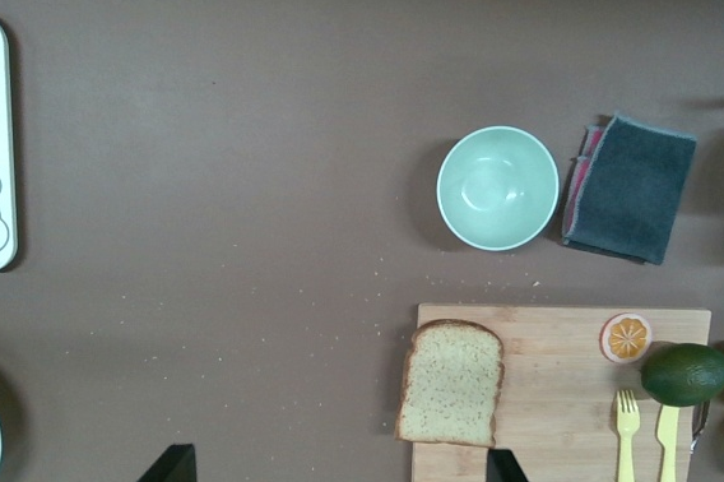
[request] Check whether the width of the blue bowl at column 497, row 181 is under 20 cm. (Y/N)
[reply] Y.
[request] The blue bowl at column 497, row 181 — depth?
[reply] Maybe 51.8 cm.
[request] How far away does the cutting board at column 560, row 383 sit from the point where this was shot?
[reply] Maybe 55.9 cm.
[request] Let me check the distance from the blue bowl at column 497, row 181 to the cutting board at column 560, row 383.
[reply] The distance is about 23.9 cm.
